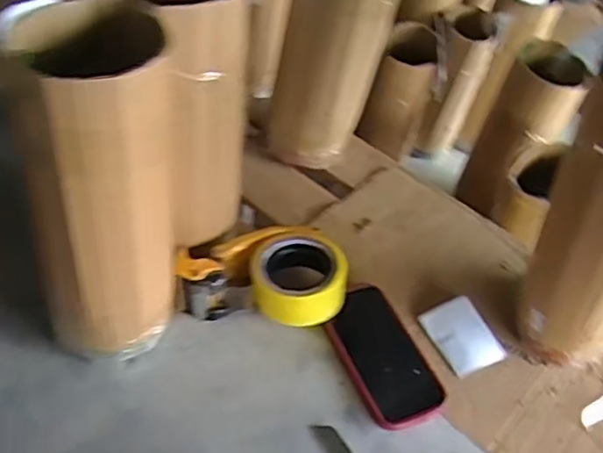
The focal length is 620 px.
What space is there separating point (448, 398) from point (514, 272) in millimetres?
191

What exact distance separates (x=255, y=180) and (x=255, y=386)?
0.304 metres

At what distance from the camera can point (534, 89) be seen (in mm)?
974

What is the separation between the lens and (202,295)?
0.612 meters

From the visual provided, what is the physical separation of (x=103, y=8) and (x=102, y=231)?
0.554 feet

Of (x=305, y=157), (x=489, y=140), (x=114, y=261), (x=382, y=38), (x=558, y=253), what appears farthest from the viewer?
(x=489, y=140)

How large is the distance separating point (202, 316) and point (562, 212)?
0.361 meters

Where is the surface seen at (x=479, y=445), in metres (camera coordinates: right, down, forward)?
(0.169, 0.208, 0.589)

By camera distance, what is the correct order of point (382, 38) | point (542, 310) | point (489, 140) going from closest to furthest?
point (542, 310) → point (382, 38) → point (489, 140)

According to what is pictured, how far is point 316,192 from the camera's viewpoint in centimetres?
80.6

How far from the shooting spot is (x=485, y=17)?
1179 millimetres

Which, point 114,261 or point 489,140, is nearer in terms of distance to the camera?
point 114,261

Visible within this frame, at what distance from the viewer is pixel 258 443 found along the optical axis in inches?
22.46

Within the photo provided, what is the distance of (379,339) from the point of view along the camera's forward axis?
63.6 centimetres

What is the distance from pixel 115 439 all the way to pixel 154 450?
0.123ft

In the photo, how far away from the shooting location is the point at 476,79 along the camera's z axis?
1.196m

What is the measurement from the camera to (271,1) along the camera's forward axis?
707 millimetres

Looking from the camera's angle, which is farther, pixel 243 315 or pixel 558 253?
pixel 243 315

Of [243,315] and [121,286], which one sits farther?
[243,315]

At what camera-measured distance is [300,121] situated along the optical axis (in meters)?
0.767

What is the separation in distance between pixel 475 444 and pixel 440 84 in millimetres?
695

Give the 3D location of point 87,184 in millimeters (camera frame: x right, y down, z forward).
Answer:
(-152, -30, 441)

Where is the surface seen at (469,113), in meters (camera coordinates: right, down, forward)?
(0.349, -0.234, 1.289)
